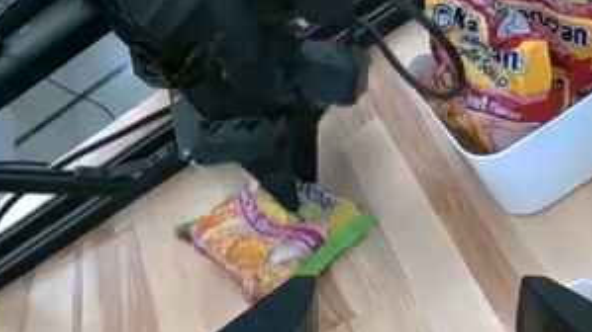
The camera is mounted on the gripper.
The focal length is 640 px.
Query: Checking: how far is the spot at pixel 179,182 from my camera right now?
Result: It's roughly 71.7 cm from the lens.
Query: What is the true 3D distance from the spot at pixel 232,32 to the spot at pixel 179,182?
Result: Straight line: 30.3 cm.
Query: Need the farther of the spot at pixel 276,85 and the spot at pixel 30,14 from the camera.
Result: The spot at pixel 30,14 is more distant.
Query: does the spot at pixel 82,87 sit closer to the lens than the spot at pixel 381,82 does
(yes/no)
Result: No.
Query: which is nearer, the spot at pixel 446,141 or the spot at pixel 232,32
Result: That's the spot at pixel 232,32.
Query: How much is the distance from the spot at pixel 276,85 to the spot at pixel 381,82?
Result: About 18.9 cm.
